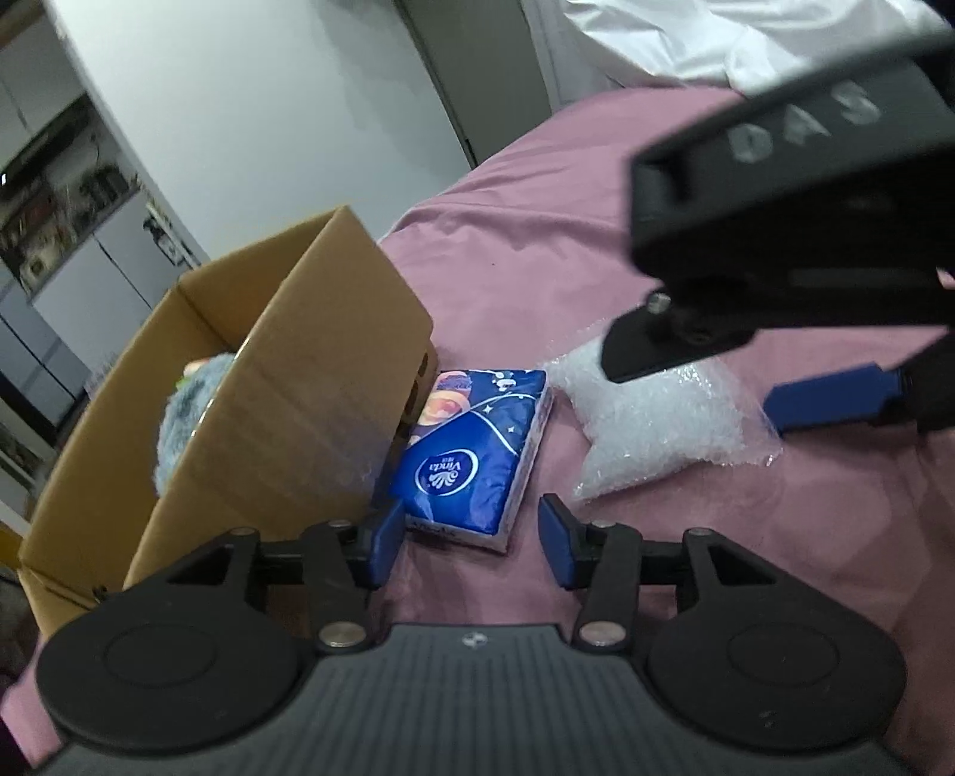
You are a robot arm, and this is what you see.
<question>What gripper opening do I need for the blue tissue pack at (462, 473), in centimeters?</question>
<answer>About 4.6 centimeters.</answer>
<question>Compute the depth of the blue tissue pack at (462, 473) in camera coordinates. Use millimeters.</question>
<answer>About 149 millimeters.</answer>
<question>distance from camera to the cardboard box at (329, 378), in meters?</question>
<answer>About 0.142 meters.</answer>
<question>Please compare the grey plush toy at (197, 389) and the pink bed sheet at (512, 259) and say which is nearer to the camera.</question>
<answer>The grey plush toy.</answer>
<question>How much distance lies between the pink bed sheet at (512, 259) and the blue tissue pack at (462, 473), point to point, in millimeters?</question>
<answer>About 148 millimeters.</answer>
